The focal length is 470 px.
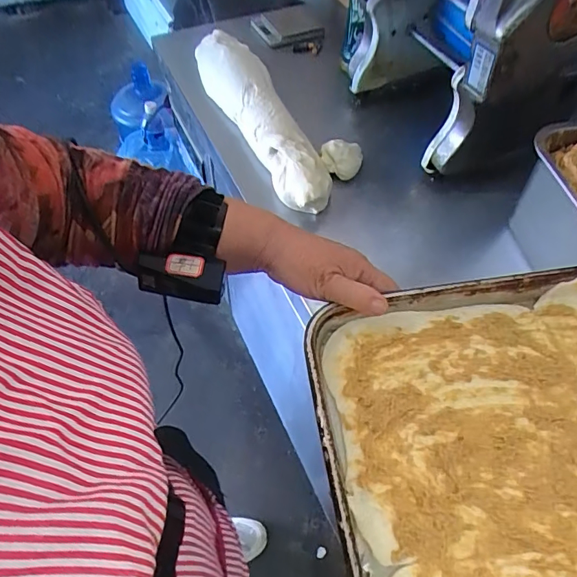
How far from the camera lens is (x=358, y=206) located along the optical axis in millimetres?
764

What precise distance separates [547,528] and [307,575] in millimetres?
1005

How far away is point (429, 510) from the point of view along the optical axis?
1.036 feet

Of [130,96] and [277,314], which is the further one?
[130,96]

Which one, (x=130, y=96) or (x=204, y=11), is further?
(x=130, y=96)

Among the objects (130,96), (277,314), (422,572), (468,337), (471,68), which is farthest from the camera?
(130,96)

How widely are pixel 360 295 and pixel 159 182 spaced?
18.6cm

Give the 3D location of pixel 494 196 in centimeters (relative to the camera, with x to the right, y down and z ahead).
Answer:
(32.3, -14.3, 74.3)

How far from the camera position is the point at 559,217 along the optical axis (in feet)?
2.130

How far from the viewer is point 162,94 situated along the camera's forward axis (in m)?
1.403

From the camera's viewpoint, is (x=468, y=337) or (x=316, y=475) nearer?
(x=468, y=337)

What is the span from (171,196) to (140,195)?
0.024m

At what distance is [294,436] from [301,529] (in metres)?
0.291

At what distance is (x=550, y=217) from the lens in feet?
2.153

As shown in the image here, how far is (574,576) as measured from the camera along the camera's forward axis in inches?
11.57

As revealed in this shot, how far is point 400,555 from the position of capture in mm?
300

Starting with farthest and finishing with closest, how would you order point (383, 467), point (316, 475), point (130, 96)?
point (130, 96), point (316, 475), point (383, 467)

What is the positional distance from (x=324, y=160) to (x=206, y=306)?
79.2 cm

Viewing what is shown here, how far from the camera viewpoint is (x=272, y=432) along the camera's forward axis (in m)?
1.318

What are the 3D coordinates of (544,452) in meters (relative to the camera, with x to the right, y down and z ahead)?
(0.182, 0.117, 0.337)

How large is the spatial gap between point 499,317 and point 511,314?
0.013m

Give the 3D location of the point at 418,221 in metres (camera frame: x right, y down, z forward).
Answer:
(0.209, -0.108, 0.765)

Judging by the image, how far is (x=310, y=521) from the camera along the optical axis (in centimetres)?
120.5
